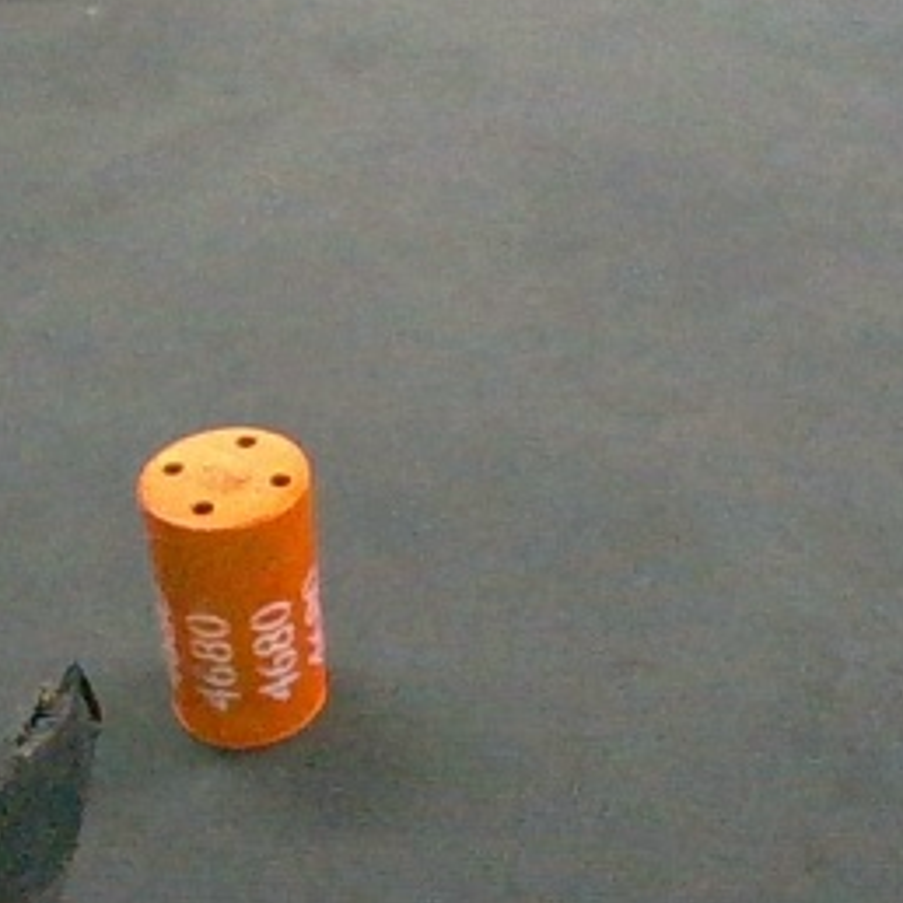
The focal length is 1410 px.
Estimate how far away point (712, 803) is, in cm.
38.6
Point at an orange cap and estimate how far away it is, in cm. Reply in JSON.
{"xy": [232, 589], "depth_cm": 36.7}
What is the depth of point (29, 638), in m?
0.439
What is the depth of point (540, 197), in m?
0.766
